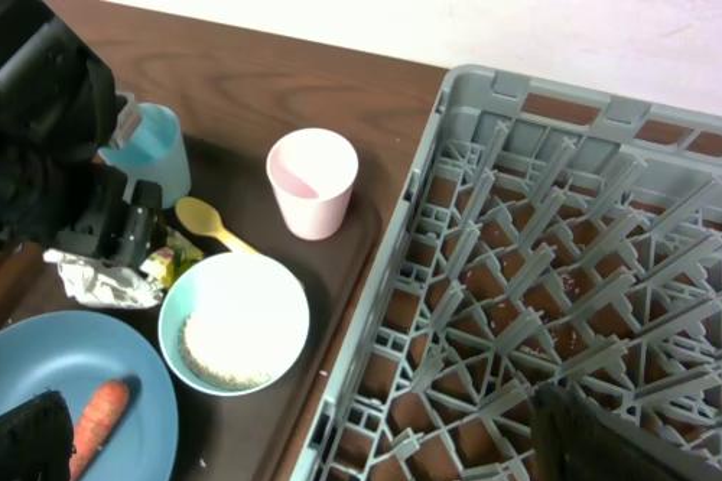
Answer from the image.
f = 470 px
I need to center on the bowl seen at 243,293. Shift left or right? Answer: left
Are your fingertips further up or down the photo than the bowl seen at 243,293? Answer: down
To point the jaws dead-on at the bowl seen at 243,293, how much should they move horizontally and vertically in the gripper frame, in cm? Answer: left: 4.5 cm, down: 13.1 cm
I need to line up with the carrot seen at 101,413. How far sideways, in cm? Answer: left: 14.9 cm
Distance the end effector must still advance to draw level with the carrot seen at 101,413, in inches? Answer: about 8.2 in
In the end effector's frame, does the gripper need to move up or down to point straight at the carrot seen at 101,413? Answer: down
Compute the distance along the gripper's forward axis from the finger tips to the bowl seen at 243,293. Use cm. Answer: about 29.4 cm
